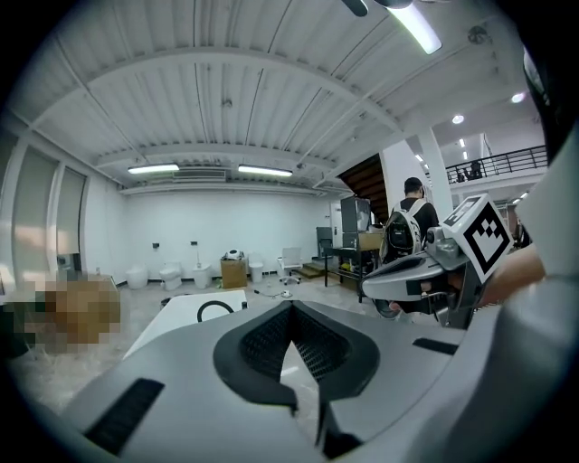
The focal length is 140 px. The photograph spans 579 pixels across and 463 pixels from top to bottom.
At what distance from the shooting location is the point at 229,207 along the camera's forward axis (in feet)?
11.937

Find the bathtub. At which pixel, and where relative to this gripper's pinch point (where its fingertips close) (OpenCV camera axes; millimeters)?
[176,315], offset (-981, 664, 764)

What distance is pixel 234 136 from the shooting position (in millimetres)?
2044

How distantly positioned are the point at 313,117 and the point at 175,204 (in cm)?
387.8

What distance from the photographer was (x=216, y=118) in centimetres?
155.6

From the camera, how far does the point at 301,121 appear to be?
6.042ft

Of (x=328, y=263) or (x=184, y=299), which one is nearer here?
(x=184, y=299)

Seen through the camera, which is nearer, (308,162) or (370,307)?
(370,307)

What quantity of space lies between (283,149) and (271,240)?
2.507 metres

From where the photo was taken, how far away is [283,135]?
216.8 cm

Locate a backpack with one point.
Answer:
[403,230]

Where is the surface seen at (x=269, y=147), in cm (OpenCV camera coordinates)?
(-41.2, -173.2, 251.4)

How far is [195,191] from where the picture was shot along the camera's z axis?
10.739 ft

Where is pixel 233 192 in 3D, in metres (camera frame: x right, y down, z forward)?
(-1.603, -1.169, 3.707)

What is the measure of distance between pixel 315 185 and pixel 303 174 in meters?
0.470

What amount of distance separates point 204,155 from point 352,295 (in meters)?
4.121

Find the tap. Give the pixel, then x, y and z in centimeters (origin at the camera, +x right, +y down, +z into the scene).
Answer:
(214,309), at (-70.9, 73.8, 110.7)

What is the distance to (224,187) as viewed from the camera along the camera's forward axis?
3233 mm

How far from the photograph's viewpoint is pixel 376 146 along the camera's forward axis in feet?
6.600

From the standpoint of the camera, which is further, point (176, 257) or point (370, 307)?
point (176, 257)
